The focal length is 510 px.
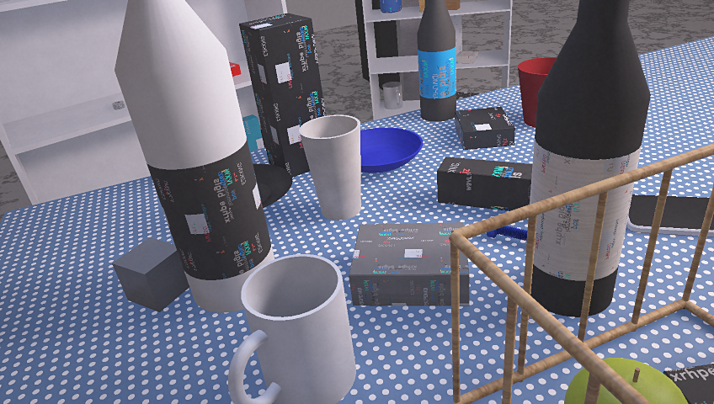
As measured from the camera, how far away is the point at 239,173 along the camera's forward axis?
0.44 m

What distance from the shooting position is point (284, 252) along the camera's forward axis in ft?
1.87

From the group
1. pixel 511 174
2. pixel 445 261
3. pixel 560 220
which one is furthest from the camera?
pixel 511 174

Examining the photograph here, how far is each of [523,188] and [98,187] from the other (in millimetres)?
1415

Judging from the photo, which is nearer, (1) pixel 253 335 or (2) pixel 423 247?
(1) pixel 253 335

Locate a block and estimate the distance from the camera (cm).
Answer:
[151, 274], 48.6 cm

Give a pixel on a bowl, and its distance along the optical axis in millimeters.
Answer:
(387,148), 764 millimeters

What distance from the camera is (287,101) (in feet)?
2.22

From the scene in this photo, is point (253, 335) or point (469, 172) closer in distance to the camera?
point (253, 335)

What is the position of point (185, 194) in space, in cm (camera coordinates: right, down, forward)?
(-14.3, -0.6, 42.6)

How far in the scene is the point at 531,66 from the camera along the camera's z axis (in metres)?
0.80

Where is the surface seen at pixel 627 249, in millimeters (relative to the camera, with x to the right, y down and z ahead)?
(270, 47, 509)

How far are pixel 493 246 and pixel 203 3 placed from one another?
4.516 ft

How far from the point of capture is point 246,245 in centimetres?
46.8

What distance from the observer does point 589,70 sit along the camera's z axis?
345 mm

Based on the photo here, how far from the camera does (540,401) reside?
37.1cm

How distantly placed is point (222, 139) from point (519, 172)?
1.096 feet

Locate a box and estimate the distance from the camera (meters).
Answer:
(284, 84), 0.665 meters

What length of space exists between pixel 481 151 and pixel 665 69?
48.0 centimetres

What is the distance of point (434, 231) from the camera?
508 millimetres
